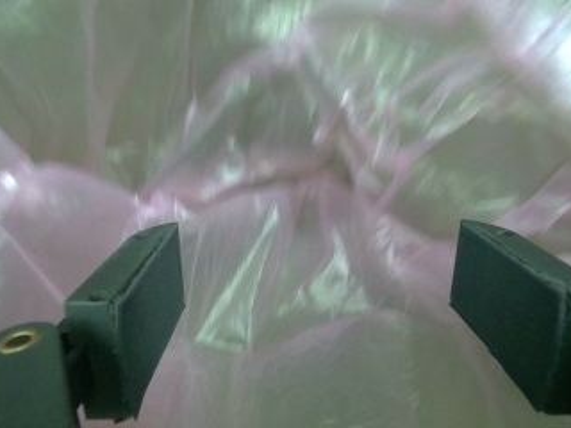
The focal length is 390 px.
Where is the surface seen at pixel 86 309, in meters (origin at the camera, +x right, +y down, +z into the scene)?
(-0.032, 0.015, 0.061)

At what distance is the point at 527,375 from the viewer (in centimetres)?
7.3

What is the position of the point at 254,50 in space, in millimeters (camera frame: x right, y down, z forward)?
(-13, -67, 159)

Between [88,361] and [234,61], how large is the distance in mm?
133

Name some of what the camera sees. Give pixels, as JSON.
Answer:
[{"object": "crumpled bag film", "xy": [281, 134]}]

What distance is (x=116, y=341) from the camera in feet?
0.207

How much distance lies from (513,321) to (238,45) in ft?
0.455

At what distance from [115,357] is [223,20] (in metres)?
0.137

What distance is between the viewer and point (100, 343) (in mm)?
63

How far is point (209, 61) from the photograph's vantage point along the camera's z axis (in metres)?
0.162

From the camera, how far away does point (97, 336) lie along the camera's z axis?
6.2 cm

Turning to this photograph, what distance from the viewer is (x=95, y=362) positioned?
63 mm

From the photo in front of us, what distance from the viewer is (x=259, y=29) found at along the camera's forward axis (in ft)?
0.513

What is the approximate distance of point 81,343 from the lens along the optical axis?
6.2 cm
